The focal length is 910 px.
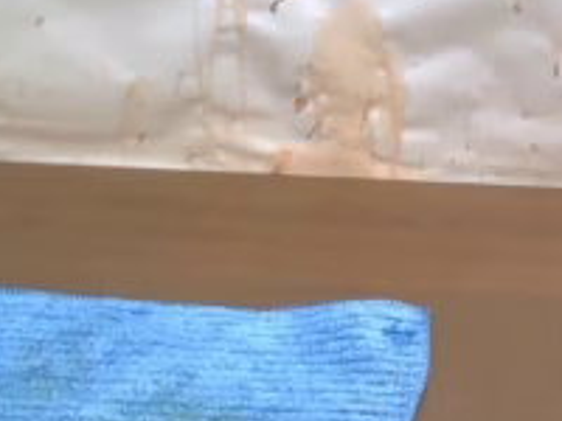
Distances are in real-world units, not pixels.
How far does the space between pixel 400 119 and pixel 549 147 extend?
0.337 feet

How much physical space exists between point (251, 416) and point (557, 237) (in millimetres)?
237

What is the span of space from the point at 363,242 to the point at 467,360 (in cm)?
13.8

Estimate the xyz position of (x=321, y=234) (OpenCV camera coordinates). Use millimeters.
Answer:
(26, 15, 563)

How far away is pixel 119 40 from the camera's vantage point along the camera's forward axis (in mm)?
655

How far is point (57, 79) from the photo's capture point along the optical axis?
678 millimetres

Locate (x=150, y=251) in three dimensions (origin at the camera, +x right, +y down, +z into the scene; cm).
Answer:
(-7.2, 2.5, 55.8)

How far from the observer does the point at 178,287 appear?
51.6 cm

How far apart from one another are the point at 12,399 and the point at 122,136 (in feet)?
0.934

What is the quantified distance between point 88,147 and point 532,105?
12.27 inches

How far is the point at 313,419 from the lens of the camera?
1.294ft

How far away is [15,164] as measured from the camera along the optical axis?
0.697 metres

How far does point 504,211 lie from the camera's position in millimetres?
576

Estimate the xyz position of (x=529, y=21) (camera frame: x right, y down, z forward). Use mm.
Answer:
(159, -122, 576)

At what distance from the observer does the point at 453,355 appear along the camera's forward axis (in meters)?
0.435

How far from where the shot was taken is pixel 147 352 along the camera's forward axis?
45.6 cm

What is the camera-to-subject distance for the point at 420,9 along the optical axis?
593 mm
